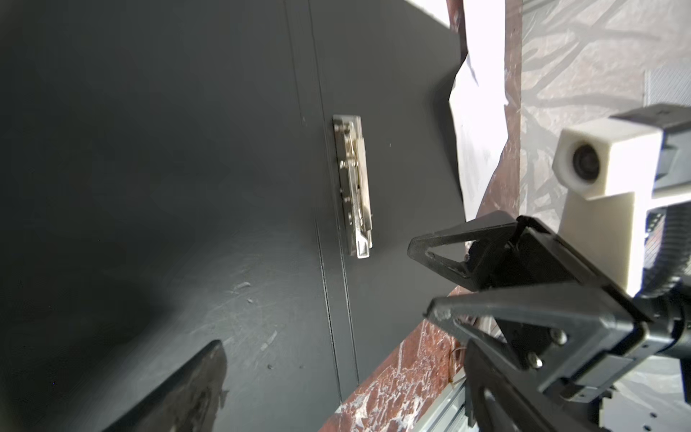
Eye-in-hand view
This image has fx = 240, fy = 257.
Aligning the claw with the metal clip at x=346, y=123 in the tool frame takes 0.004 m to the right and 0.064 m up.
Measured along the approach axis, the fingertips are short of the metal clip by 0.126 m.
